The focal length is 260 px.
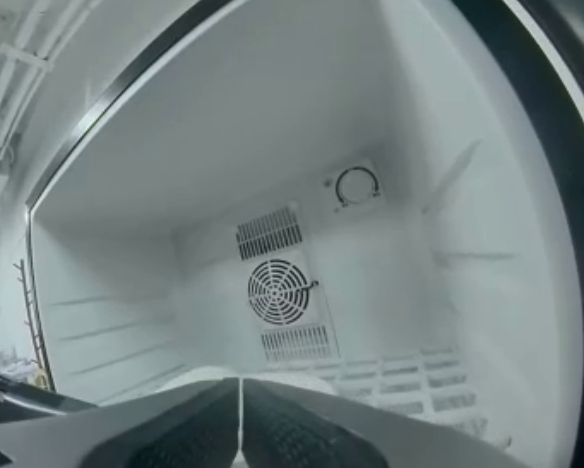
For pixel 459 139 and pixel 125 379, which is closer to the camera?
pixel 459 139

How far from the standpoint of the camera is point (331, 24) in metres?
0.126

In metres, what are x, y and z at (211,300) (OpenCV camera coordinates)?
(-0.114, 0.096, 0.350)

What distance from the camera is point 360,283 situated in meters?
0.281

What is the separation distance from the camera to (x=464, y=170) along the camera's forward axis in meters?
0.105

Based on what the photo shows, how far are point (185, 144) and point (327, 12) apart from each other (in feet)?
0.466

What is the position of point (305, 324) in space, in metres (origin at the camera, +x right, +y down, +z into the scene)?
(0.018, 0.107, 0.298)

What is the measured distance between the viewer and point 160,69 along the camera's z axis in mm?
124

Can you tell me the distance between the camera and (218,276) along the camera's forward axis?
34.8 centimetres

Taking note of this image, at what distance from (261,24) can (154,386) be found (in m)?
0.392

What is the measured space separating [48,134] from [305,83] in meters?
2.562

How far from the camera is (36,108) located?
1.675m

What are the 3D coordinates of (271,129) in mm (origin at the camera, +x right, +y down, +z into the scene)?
(-16, -89, 213)

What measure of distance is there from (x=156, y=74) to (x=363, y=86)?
0.464 ft

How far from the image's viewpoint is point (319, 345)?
29.3 cm

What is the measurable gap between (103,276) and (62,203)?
10.8 cm

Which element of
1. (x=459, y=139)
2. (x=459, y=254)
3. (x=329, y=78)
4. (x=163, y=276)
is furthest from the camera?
(x=163, y=276)

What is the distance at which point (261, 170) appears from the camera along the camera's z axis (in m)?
0.279

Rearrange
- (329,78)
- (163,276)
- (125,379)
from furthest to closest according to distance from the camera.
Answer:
(163,276) → (125,379) → (329,78)

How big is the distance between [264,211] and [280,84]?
0.180 m

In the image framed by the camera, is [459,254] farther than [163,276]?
No

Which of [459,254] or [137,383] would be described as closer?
[459,254]

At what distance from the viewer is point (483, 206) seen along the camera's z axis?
3.80 inches
